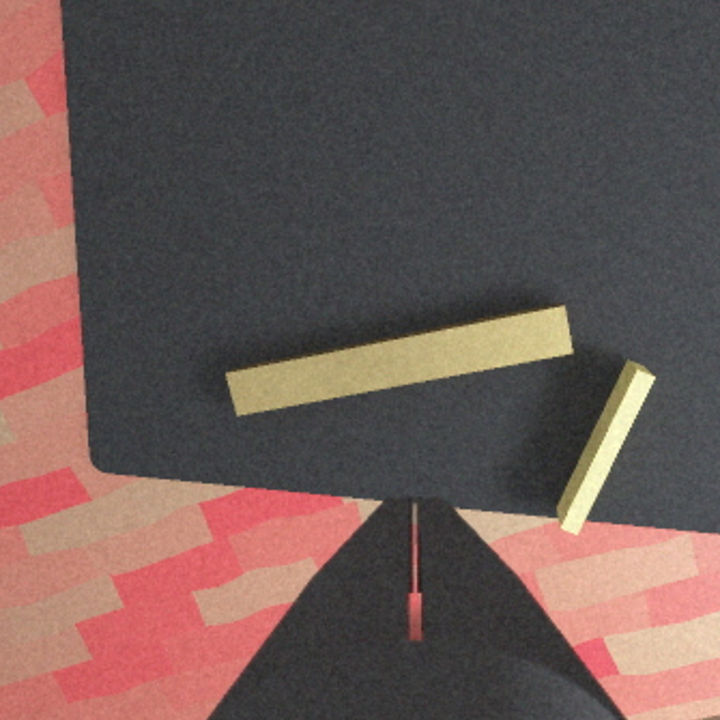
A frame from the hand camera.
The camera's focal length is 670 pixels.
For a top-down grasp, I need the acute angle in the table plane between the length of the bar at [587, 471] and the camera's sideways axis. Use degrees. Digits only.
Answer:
70
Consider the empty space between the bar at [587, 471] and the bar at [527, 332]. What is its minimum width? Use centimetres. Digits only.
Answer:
3
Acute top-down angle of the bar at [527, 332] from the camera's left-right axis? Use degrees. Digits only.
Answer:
13
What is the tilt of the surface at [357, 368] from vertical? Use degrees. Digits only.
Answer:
90
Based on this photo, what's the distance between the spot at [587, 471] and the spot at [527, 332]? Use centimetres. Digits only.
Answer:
7
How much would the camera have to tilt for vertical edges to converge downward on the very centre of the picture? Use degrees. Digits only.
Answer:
16
